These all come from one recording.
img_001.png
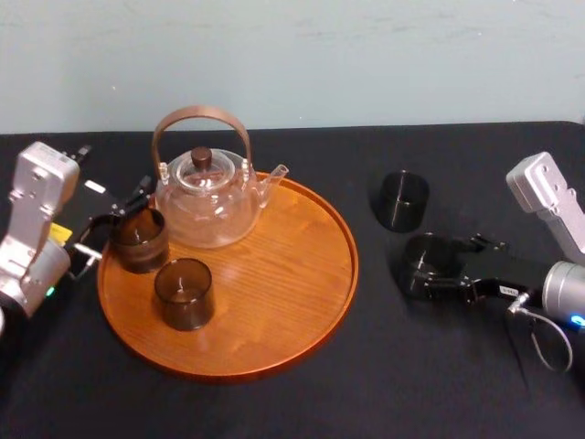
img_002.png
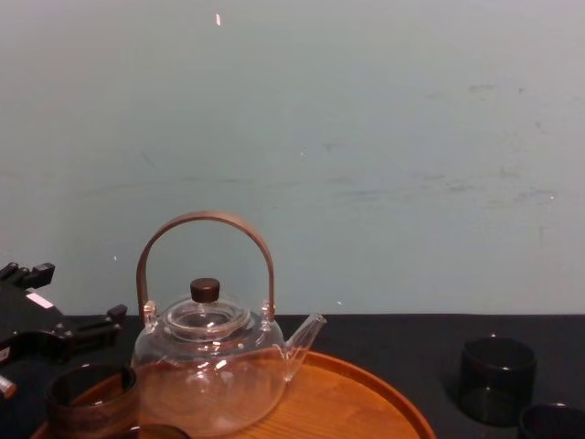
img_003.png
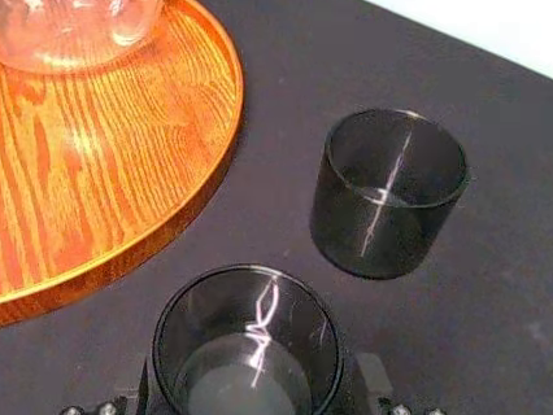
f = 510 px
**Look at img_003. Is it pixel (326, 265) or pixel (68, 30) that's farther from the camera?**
Of the pair pixel (326, 265) and pixel (68, 30), the one farther out is pixel (68, 30).

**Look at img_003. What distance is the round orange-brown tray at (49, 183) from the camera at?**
The round orange-brown tray at (49, 183) sits 11.1 inches from the camera.

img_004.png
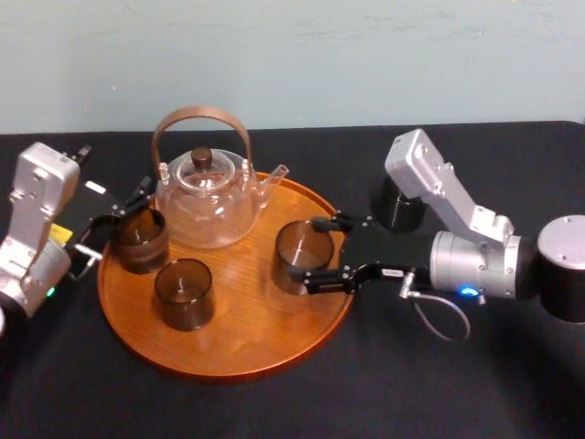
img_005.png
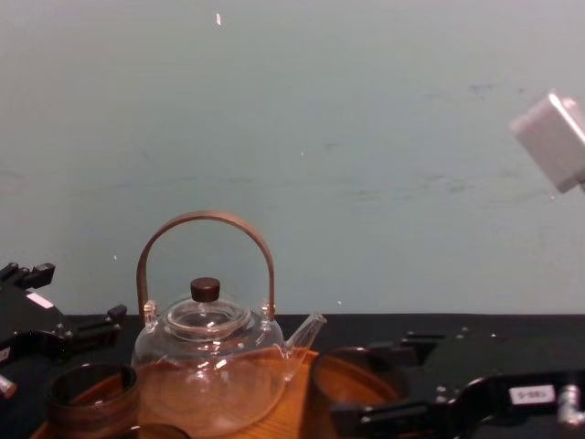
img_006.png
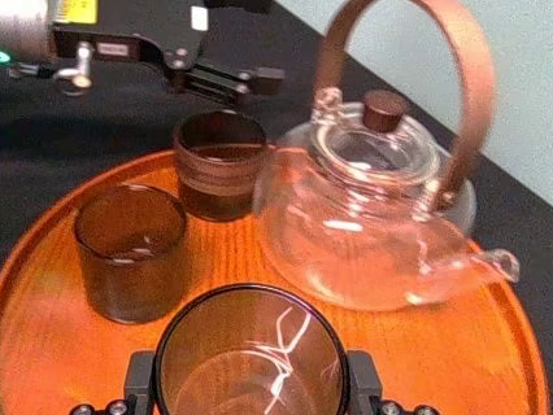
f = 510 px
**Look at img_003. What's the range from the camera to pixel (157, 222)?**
The camera is separated from pixel (157, 222) by 9.9 inches.

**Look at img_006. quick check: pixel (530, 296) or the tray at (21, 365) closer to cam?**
The nearer to the camera, of pixel (530, 296) and the tray at (21, 365), is the tray at (21, 365).

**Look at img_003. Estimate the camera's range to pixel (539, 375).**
The camera is separated from pixel (539, 375) by 9.2 inches.

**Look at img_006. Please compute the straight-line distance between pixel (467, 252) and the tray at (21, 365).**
Measured in 3D, the distance from pixel (467, 252) to the tray at (21, 365) is 11.9 inches.

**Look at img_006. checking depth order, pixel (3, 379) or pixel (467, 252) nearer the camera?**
Comparing how far pixel (3, 379) and pixel (467, 252) are from the camera, the nearer is pixel (3, 379).

